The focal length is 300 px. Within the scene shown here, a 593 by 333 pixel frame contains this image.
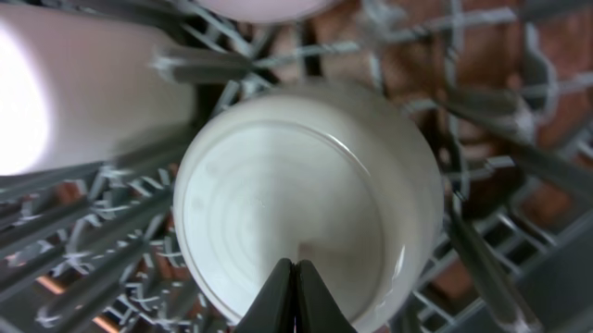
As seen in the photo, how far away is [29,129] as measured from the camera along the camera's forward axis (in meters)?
0.10

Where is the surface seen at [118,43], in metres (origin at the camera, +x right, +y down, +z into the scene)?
(-0.074, -0.051, 0.125)

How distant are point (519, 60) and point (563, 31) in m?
0.02

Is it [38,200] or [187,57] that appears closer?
[187,57]

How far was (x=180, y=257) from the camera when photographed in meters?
0.22

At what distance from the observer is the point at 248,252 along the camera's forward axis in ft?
0.35

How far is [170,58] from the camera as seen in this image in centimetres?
10.4

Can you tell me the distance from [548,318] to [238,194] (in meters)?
0.20

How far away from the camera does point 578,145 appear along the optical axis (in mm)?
149

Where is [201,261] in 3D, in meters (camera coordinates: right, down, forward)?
(-0.036, 0.037, 0.115)

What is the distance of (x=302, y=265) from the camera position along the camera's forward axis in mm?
86

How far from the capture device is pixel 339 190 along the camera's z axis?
0.10 metres

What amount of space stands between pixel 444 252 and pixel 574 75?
0.11 metres

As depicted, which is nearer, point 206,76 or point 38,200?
point 206,76

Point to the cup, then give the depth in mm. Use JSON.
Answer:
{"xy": [83, 92], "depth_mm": 107}

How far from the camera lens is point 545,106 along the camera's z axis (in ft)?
0.48

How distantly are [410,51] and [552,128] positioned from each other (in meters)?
0.08

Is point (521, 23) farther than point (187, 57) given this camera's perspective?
Yes
